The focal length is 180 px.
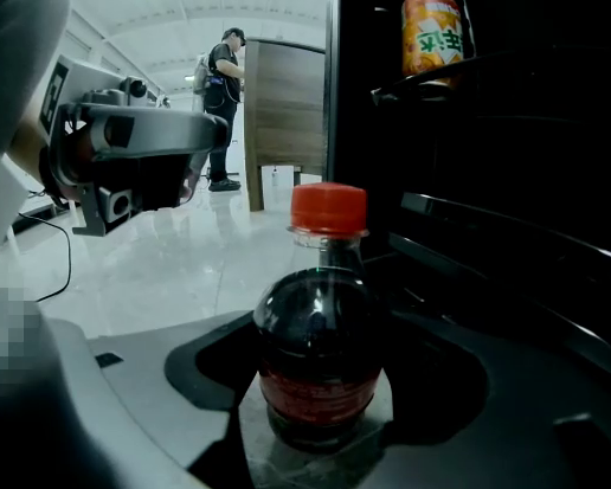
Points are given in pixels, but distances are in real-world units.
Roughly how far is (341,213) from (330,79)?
16.2cm

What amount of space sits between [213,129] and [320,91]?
809 millimetres

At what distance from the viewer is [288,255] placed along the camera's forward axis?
16.14 inches

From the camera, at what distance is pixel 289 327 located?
0.289 ft

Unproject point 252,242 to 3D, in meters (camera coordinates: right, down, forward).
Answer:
(-0.141, -0.005, 0.477)

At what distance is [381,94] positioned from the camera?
0.433 feet

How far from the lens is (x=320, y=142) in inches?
28.87

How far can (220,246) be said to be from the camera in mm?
447

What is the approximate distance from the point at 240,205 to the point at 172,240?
0.481m

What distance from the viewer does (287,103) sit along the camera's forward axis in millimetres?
615

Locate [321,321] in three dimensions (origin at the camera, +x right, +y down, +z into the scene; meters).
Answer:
(0.007, 0.038, 0.085)

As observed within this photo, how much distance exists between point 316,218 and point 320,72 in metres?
0.894

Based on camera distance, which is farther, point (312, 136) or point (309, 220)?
point (312, 136)

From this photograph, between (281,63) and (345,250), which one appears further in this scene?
(281,63)

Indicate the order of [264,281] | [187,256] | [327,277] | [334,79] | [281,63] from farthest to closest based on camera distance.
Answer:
[281,63] > [187,256] > [264,281] > [334,79] > [327,277]

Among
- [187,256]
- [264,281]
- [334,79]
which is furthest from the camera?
[187,256]

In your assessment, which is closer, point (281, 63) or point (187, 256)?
point (187, 256)

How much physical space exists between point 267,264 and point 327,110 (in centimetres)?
29.6

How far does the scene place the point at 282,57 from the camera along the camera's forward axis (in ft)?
1.694

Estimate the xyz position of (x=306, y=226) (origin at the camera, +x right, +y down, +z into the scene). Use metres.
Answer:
(0.000, -0.009, 0.090)

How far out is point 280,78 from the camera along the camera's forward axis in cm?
55.8

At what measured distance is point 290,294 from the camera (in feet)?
0.303

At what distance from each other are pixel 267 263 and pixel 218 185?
1.462m
